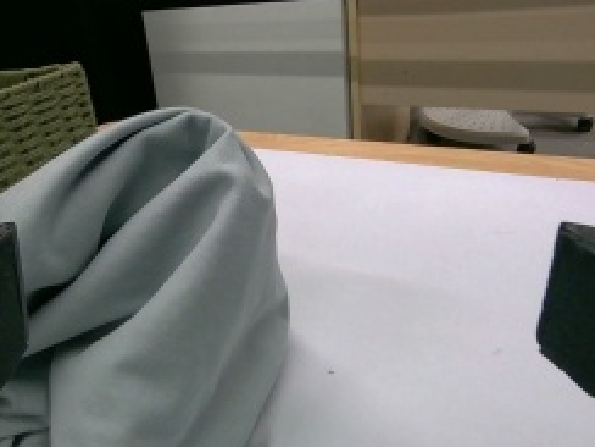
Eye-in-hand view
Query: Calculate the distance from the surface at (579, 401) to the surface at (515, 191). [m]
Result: 0.21m.
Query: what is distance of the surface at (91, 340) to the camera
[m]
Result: 0.22m.
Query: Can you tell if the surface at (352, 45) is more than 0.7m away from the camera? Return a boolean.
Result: True
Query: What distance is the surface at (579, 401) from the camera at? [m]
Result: 0.26m.
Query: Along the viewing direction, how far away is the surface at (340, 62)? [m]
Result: 1.60m.
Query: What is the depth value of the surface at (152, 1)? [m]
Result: 1.40m.
